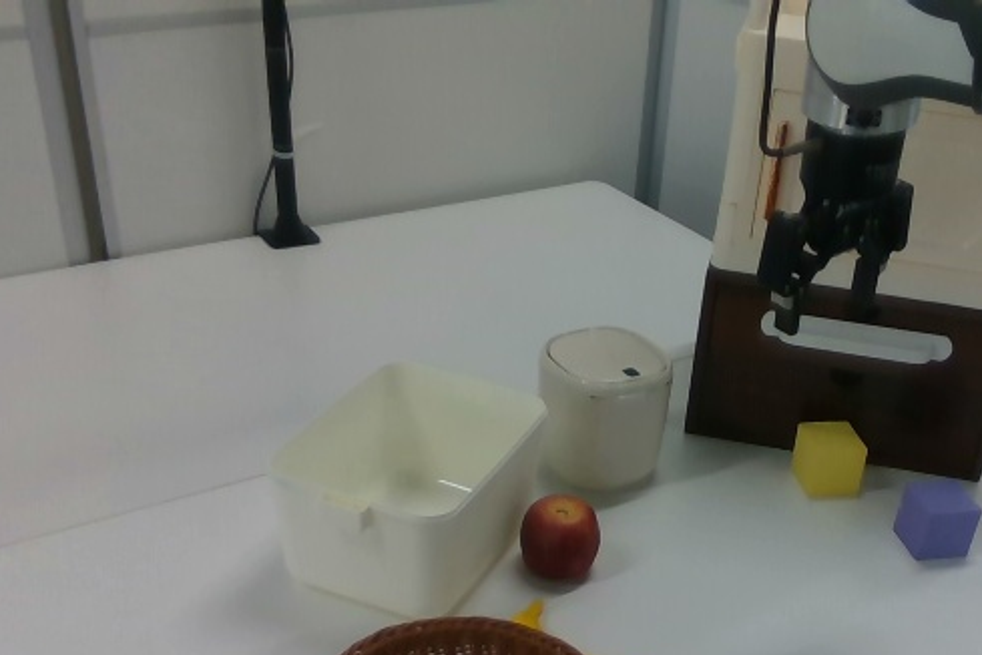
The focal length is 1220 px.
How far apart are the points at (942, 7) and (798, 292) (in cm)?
29.6
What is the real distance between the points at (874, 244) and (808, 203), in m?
0.079
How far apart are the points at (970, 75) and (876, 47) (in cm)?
6.2
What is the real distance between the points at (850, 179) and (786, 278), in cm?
8.7
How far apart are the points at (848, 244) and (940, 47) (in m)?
0.279
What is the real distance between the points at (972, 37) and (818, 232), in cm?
26.7
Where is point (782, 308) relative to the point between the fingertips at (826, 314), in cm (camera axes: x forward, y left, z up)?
-4.4, 4.2, -0.1
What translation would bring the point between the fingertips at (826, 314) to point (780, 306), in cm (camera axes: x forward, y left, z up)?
-4.3, 4.4, 0.1
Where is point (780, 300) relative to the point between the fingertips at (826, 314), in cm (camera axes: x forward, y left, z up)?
-4.4, 4.4, 0.5
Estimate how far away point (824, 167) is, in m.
0.917
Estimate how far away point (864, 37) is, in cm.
72.8
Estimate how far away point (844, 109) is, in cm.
87.8
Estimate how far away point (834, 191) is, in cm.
92.2
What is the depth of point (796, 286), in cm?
95.7
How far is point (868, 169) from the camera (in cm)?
90.8
